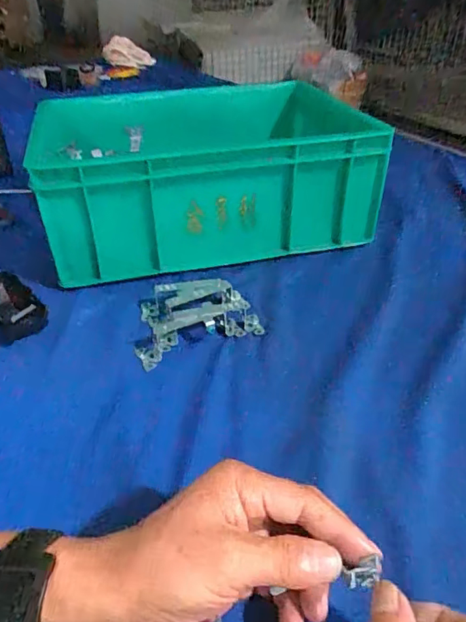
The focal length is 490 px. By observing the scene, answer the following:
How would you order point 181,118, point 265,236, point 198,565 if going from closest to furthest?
point 198,565
point 265,236
point 181,118

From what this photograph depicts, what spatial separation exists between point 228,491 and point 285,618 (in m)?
0.074

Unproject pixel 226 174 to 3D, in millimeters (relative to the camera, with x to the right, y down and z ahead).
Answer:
(-7, -149, 540)

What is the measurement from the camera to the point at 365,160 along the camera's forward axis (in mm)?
571

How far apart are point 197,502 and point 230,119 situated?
2.148 ft

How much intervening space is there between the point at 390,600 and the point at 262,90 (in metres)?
0.718

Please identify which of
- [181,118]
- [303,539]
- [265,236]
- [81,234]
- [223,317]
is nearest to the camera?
[303,539]

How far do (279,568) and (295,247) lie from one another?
43.1 cm

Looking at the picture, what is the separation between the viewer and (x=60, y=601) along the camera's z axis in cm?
23.9

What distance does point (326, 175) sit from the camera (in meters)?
0.575

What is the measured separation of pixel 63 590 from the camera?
240 mm

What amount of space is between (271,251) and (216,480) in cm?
39.9

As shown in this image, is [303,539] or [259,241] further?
[259,241]

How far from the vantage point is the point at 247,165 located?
0.537 meters

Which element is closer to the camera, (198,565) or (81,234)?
(198,565)

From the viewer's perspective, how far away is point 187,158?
1.682 ft

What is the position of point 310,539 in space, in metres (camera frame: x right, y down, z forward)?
(0.040, 0.119, 0.258)

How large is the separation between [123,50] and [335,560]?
1.756 metres

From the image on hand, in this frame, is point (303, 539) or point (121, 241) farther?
point (121, 241)

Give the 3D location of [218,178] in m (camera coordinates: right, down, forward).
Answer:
(-0.016, -0.145, 0.540)

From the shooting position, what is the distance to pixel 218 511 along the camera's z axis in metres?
0.250

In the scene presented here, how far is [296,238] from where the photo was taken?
61.2 centimetres

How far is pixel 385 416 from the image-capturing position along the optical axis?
521 mm
